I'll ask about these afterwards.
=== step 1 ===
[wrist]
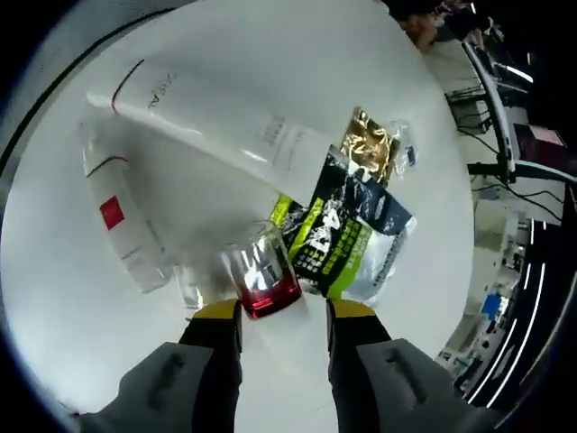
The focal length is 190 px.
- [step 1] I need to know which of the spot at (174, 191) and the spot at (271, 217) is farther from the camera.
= spot at (271, 217)
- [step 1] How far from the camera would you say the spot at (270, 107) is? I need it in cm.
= 12.7
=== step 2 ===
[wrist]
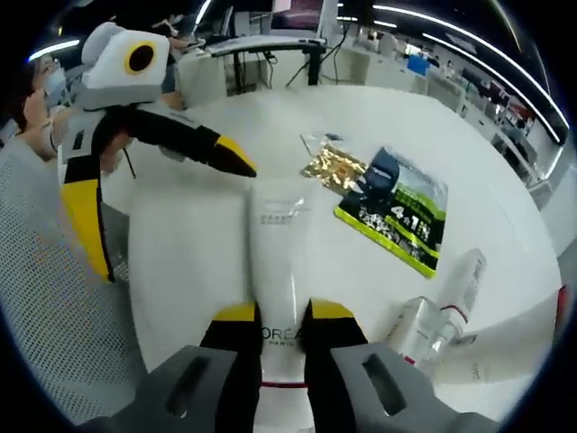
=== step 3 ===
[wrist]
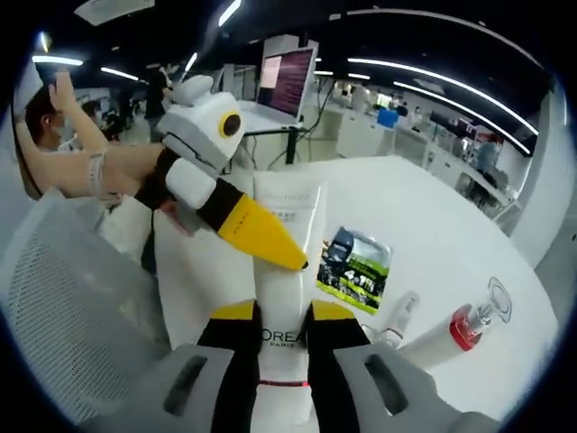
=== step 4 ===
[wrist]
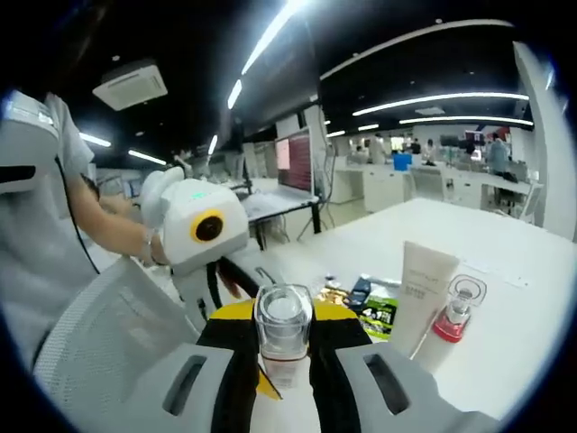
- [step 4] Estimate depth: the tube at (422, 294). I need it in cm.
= 13.8
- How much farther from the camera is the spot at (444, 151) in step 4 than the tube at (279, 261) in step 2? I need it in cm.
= 326.5
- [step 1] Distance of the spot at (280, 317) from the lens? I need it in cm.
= 15.0
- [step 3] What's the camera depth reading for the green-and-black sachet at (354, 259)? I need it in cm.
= 30.4
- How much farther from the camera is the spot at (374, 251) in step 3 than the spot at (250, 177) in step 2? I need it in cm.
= 12.1
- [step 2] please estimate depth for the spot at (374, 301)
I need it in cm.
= 12.7
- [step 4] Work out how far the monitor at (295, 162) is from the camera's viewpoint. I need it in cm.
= 71.3
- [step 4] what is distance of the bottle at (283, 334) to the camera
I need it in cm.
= 8.1
